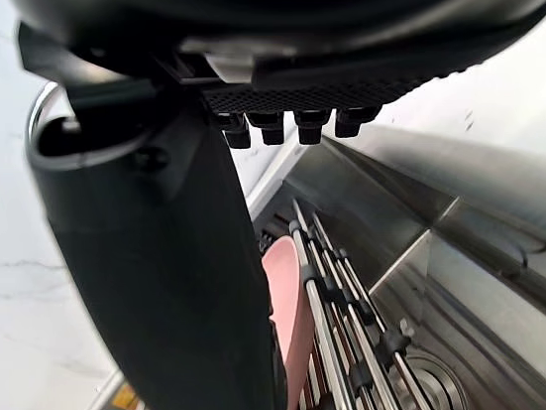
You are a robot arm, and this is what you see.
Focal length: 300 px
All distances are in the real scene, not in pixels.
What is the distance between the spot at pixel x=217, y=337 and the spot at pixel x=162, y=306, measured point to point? 1.5cm.
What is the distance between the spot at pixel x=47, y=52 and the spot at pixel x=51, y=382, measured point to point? 77.4cm.
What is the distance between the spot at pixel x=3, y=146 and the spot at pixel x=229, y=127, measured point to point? 52.6cm.
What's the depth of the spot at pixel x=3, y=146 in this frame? 46.9cm.
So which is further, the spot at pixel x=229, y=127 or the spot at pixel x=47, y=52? The spot at pixel x=229, y=127.
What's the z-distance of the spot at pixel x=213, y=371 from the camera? 6.5cm.
